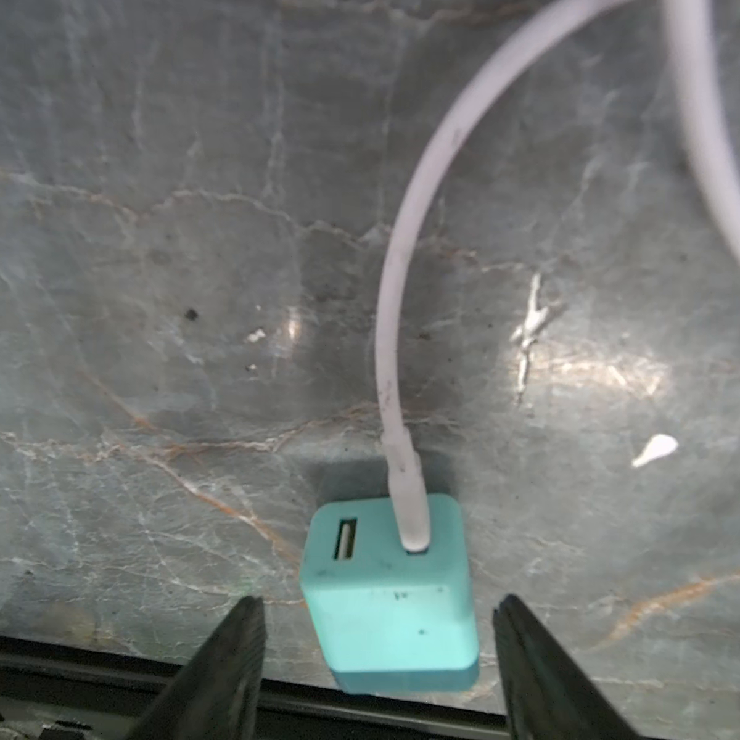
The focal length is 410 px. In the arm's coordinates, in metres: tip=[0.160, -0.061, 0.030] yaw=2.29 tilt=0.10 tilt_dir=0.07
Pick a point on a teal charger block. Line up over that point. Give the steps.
Teal charger block: pixel (390, 605)
Going straight down, the gripper lands at: (378, 607)
Gap right in the image: about 0.003 m
Gap up in the image: about 0.002 m
Image right, in the arm's axes = (cos(yaw), sin(yaw)) = (cos(2.29), sin(2.29)) = (-0.659, 0.752)
Image up, in the arm's axes = (-sin(yaw), cos(yaw)) = (-0.752, -0.659)
Move = gap right * image right + gap up * image up = 0.003 * (-0.659, 0.752) + 0.002 * (-0.752, -0.659) = (-0.003, 0.001) m
Target = tip + move = (0.160, -0.061) + (-0.003, 0.001) = (0.157, -0.060) m
Length of the move = sqrt((-0.003)^2 + 0.001^2) = 0.003 m
Lined up before moving (within 0.02 m)? 0.003 < 0.02, so yes
